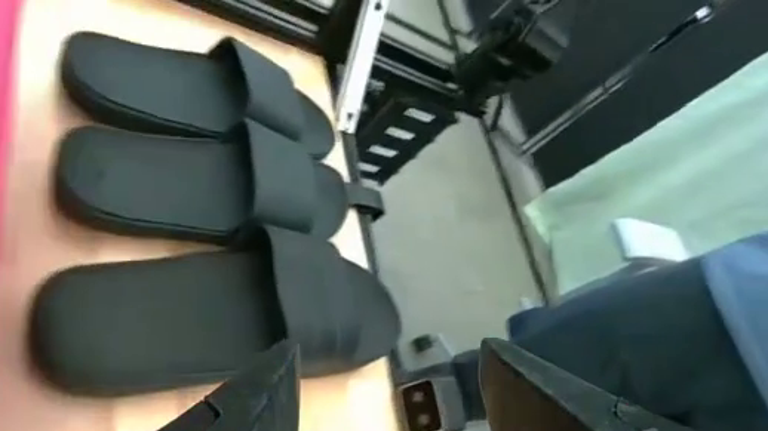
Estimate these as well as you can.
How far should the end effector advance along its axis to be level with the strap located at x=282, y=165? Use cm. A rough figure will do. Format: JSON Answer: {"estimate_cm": 29}
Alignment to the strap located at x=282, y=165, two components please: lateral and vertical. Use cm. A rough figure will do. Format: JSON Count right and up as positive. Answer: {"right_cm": -6, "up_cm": 0}
